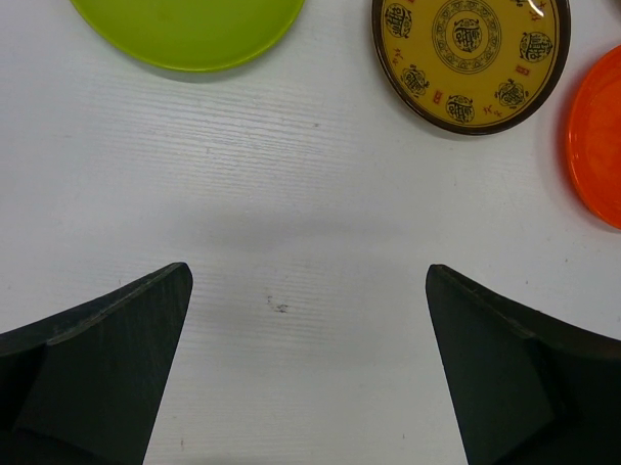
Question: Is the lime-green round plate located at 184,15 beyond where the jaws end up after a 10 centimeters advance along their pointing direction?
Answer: Yes.

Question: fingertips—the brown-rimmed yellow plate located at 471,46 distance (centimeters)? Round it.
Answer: Approx. 23 centimeters.

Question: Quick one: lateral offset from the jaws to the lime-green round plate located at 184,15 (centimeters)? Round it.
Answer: 8 centimeters left.

